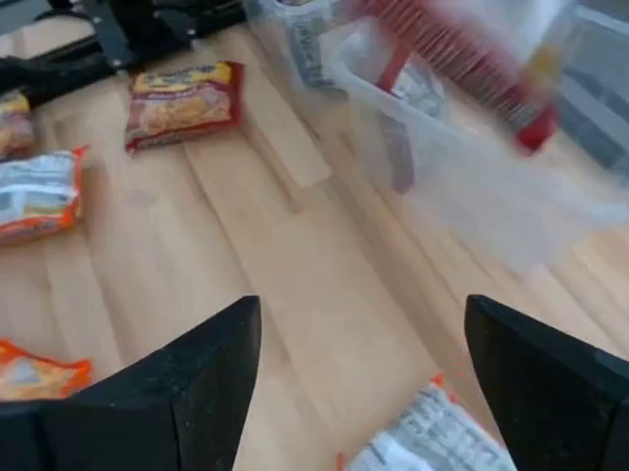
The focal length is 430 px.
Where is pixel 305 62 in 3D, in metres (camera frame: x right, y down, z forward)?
(-0.009, -0.189, 0.463)

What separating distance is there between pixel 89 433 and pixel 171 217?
1.501 ft

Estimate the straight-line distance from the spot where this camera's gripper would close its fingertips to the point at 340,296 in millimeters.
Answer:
306

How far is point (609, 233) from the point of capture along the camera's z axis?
16.32 inches

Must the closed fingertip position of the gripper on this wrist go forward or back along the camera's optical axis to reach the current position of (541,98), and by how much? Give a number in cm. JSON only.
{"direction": "forward", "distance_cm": 14.9}

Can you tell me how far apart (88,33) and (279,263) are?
494mm

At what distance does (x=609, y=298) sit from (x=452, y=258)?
148mm

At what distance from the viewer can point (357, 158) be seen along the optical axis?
48.8 cm

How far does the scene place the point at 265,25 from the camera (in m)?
0.581

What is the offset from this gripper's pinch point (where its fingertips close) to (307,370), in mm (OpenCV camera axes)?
(-20, 102, 272)

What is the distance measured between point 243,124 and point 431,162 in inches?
10.33

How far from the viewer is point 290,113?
53.6 cm

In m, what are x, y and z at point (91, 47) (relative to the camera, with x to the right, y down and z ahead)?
(-0.316, -0.267, 0.610)

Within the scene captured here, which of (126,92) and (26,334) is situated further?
(126,92)

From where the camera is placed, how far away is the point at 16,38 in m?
0.659

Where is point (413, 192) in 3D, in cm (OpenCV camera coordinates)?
(10.6, -4.6, 45.2)

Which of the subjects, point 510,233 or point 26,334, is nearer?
point 510,233

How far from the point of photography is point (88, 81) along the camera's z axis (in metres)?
0.592

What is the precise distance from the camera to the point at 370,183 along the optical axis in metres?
0.472

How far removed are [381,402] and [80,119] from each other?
1.675 ft

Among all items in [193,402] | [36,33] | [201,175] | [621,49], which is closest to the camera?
[193,402]

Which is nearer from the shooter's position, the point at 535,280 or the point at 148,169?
the point at 535,280

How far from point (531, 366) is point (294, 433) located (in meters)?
0.320

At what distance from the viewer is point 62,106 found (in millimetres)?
580

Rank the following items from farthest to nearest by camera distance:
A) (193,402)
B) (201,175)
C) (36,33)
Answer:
(36,33) > (201,175) > (193,402)

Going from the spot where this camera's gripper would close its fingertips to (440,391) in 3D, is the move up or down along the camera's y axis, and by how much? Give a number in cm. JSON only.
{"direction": "down", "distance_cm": 10.5}

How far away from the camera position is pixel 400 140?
378mm
